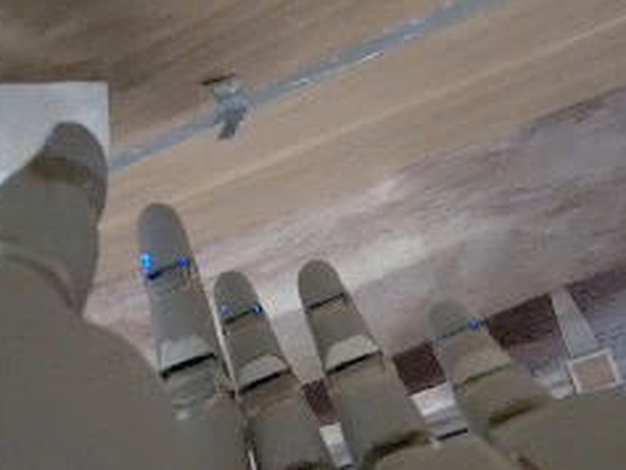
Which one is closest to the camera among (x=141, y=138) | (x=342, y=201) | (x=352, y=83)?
(x=141, y=138)

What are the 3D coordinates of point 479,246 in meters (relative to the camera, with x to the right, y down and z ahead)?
(0.122, 0.012, 0.486)

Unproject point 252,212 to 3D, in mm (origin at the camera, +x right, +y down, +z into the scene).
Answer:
(-50, -15, 465)

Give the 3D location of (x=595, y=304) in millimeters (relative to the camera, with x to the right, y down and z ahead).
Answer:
(194, 50, 459)

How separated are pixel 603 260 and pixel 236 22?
36.5 cm

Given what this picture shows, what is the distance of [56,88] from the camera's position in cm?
17.5

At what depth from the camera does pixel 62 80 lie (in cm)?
17.8

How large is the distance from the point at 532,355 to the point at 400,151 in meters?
0.17

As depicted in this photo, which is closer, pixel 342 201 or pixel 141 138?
pixel 141 138

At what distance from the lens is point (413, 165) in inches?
19.87

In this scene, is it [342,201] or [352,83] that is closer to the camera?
[352,83]

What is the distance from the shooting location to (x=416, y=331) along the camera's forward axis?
48.3 cm

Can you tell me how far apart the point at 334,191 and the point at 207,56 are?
297 mm

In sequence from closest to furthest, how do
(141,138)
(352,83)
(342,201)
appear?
(141,138) → (352,83) → (342,201)

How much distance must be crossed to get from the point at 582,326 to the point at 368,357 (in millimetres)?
362

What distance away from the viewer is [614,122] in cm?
49.3

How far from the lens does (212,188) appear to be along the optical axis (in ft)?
1.17

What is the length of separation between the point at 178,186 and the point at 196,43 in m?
0.14

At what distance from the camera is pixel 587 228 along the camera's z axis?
0.47m

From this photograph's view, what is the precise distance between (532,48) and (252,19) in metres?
0.18

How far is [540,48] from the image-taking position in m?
0.33

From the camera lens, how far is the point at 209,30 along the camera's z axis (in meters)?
0.19
